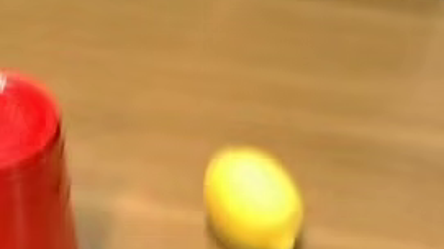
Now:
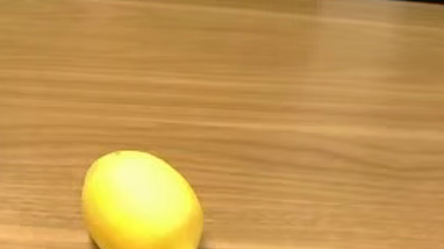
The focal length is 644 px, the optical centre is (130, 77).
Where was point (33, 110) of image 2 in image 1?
[162, 99]
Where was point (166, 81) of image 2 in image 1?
[281, 78]
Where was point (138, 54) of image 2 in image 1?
[257, 50]
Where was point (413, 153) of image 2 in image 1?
out of view
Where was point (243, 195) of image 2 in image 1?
[341, 194]
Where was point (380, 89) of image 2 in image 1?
out of view
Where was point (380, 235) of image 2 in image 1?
out of view
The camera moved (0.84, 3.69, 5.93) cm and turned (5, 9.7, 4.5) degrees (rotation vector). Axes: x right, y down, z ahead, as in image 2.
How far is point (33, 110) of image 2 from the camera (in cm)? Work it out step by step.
Match in image 1: (162, 99)
Lens distortion: small
Without the rotation = (162, 99) rotated by (-5, -9.7, -4.5) degrees = (56, 158)
Parallax in y = 158 - 110 = 48 px
Pixels from centre = 158 - 77 = 81 px
Depth = (focal length * move down - pixels from centre * move ahead) / parallax = (644 * 3.69 - 81 * 5.93) / 48 = (2376.36 - 480.33) / 48 = 1896.03 / 48 = 39.5 cm
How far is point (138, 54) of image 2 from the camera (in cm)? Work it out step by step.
Match in image 1: (257, 50)
Lens distortion: small
Without the rotation = (257, 50) rotated by (-5, -9.7, -4.5) degrees = (146, 101)
Parallax in y = 101 - 54 = 47 px
Pixels from centre = 101 - 77 = 24 px
Depth = (focal length * move down - pixels from centre * move ahead) / parallax = (644 * 3.69 - 24 * 5.93) / 47 = (2376.36 - 142.32) / 47 = 2234.04 / 47 = 47.5 cm
